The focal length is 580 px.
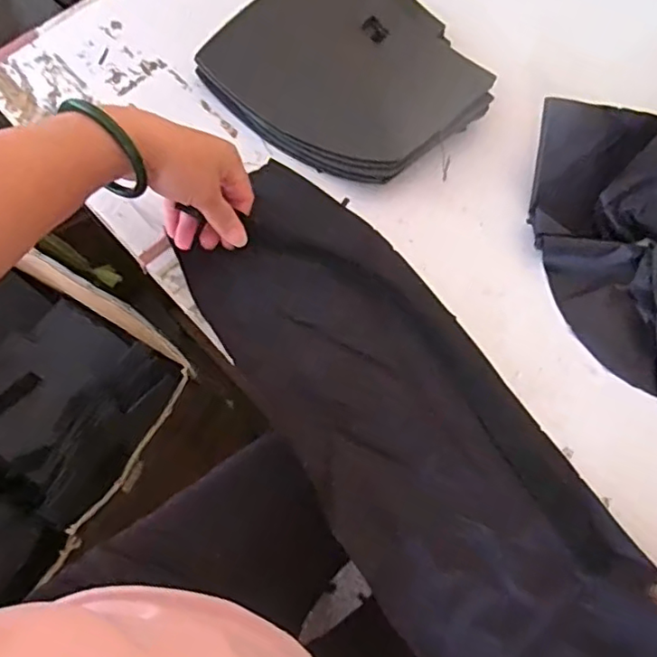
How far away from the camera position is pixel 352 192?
524mm

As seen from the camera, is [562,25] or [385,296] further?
[562,25]

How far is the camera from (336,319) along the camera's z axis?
1.558 feet

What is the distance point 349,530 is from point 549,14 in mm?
537

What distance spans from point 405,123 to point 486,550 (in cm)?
37.2

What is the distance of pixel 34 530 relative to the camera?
75.4 cm

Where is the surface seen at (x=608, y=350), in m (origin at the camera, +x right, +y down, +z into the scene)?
(0.232, 0.018, 0.473)

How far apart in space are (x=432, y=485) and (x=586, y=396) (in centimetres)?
14.5

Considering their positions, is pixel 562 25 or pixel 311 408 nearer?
pixel 311 408

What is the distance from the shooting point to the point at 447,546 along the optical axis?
436 millimetres

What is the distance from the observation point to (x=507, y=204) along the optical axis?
0.519m

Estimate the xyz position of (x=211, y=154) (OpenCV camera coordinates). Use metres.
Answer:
(-0.086, -0.128, 0.433)

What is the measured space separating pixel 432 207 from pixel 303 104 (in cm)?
15.7

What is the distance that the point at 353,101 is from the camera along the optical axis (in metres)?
0.544

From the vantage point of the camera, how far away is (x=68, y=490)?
76.0cm

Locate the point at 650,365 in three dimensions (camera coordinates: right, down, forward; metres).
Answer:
(0.262, 0.030, 0.465)

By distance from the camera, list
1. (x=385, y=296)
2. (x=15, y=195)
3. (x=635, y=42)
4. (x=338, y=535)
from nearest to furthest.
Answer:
(x=15, y=195), (x=338, y=535), (x=385, y=296), (x=635, y=42)

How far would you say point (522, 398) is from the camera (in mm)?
468

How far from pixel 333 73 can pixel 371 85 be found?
38 millimetres

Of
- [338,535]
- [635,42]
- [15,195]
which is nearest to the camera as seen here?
[15,195]

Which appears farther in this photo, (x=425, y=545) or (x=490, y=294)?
(x=490, y=294)

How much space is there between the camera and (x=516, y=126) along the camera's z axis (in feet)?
1.784

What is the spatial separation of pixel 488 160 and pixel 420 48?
12.6 centimetres
